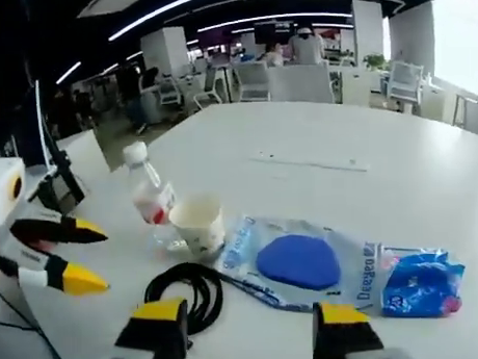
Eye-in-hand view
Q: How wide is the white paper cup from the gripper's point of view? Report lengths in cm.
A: Somewhere near 6.1 centimetres.
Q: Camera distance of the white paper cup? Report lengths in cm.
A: The white paper cup sits about 28.3 centimetres away.
